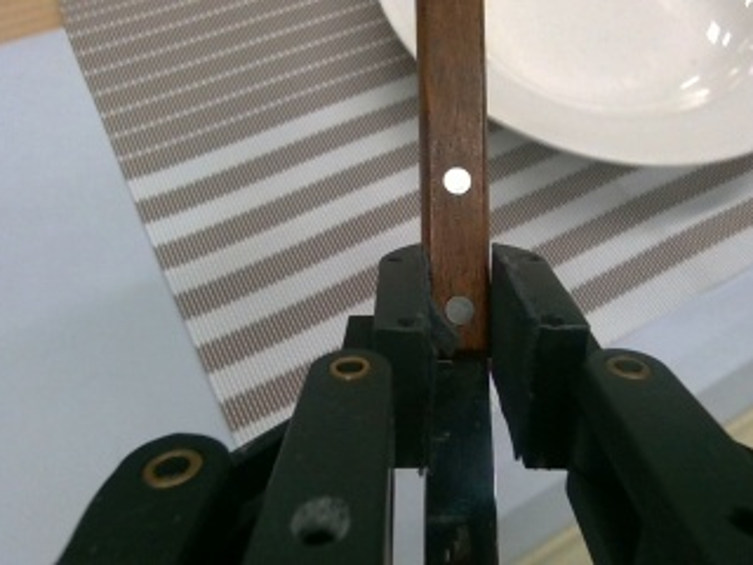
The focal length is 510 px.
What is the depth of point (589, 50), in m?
0.246
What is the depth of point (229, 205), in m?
0.209
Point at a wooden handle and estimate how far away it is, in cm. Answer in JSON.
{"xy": [445, 205], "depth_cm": 9.7}
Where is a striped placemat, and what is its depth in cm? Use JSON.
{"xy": [252, 90], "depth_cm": 23.2}
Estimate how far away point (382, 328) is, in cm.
7.4
